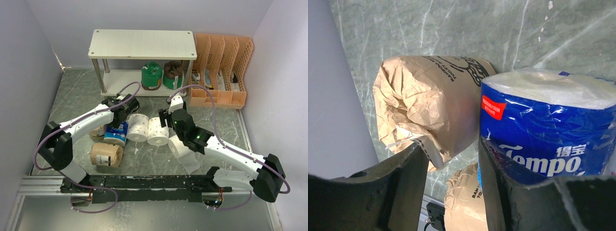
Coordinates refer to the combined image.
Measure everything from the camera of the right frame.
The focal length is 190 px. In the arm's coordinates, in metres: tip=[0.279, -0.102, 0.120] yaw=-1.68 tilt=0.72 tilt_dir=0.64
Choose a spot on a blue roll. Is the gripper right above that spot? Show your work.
Blue roll: at (548, 130)
Where the gripper would land: (471, 133)
Error right in the image ≈ 0.059 m
Error up in the image ≈ 0.020 m
Image right, in the arm's axes = (cos(yaw), sin(yaw)) = (cos(-1.68), sin(-1.68)) = (-0.109, -0.994)
Image up, in the arm's axes = (-sin(yaw), cos(yaw)) = (0.994, -0.109)
Move = error right × image right + error up × image up = 0.059 × (-0.109, -0.994) + 0.020 × (0.994, -0.109) = (0.013, -0.061) m
Goal = tip + move = (0.279, -0.102) + (0.013, -0.061) = (0.292, -0.163) m
Length of the move = √(0.013² + (-0.061)²) = 0.062 m
Lined up (within 0.02 m)? 0.062 ≥ 0.02, so no
